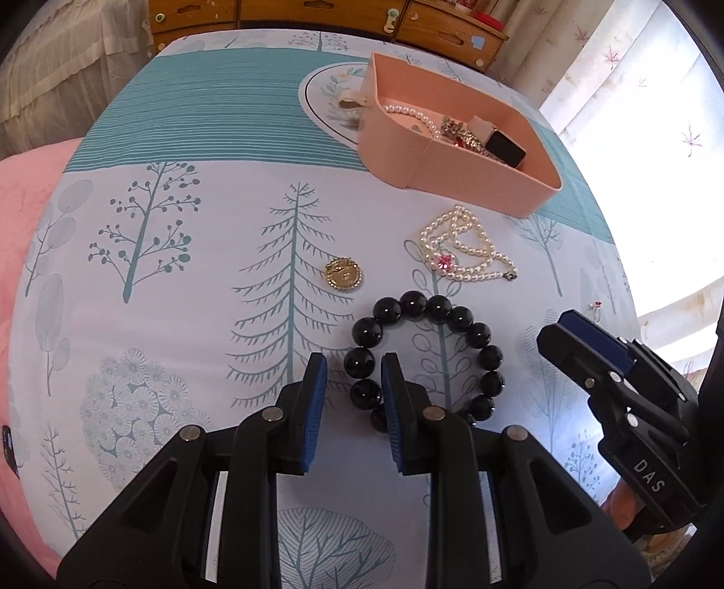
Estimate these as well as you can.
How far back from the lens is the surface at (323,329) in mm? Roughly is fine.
around 141 millimeters
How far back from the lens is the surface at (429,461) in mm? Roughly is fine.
around 66 millimeters
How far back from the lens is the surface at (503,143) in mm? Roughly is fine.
around 200 millimeters
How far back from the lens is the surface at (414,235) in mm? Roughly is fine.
around 176 millimeters
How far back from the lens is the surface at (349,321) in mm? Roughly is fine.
around 145 millimeters
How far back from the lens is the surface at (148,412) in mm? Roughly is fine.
around 102 millimeters
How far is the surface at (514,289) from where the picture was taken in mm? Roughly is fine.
around 180 millimeters
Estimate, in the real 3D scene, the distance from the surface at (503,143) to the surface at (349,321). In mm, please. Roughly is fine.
around 207 millimeters
